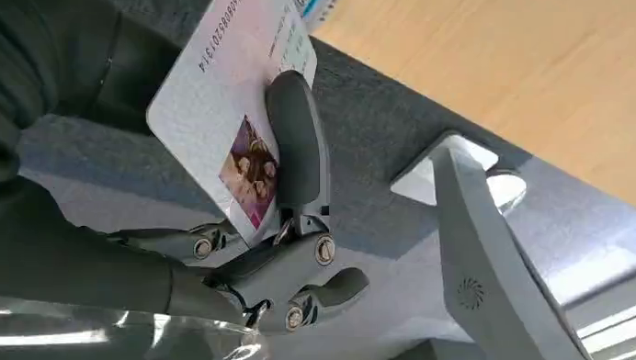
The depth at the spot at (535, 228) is 2.12 m.
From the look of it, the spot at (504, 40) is 0.27 m from the camera.
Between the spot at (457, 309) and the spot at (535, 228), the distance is 1.15 m.
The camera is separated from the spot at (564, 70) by 0.30 m.
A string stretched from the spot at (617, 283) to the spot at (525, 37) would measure 3.44 m.
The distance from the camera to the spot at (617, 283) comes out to 2.95 m.
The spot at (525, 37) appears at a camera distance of 0.27 m.
